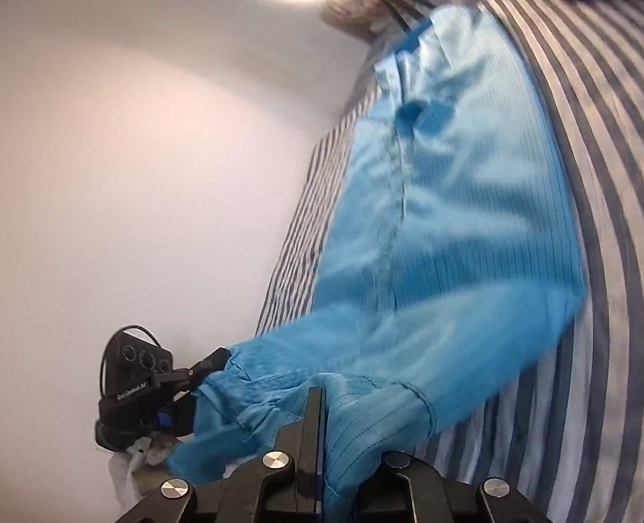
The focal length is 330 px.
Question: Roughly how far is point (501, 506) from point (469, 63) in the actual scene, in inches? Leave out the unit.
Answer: 15.0

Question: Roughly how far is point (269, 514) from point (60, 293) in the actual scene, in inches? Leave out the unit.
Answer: 26.4

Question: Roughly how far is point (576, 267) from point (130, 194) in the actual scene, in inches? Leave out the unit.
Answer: 29.5

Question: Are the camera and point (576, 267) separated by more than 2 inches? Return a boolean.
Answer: true

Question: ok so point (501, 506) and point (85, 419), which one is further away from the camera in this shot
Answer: point (85, 419)

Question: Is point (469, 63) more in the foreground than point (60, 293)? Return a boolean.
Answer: true

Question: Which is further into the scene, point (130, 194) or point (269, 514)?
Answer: point (130, 194)

